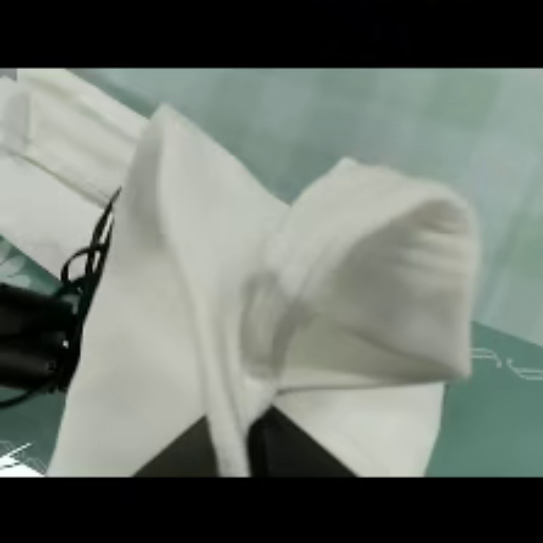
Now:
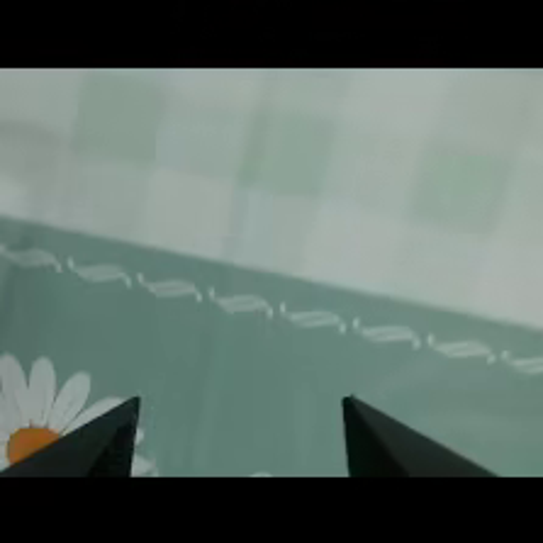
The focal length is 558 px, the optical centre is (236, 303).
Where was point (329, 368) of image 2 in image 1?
[537, 393]
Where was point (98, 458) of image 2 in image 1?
on the gripper
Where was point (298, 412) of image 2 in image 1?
[503, 426]
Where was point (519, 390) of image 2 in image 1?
out of view
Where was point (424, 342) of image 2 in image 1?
out of view
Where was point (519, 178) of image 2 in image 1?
out of view
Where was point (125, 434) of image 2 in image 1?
on the gripper
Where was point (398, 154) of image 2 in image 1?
out of view
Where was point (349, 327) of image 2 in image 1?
out of view
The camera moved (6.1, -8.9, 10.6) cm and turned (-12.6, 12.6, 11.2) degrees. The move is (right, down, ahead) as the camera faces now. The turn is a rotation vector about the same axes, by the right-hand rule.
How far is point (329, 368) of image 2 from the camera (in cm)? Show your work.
Match in image 1: (537, 393)
Lens distortion: small
Corrected for the turn = (537, 393) rotated by (12.6, -12.6, -11.2) degrees = (393, 224)
Shift in y = 224 − 368 = -144 px
Pixels from centre = 224 − 303 = -79 px
Depth = (focal length × move down − pixels from centre × move ahead) / shift = (558 × (-8.9) − (-79) × 10.6) / (-144) = (-4966.2 − (-837.4)) / (-144) = -4128.8 / (-144) = 28.7 cm
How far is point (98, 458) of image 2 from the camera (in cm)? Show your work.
Match in image 1: it moves with the camera, so can't triangulate
Estimated depth ≈ 15.1 cm
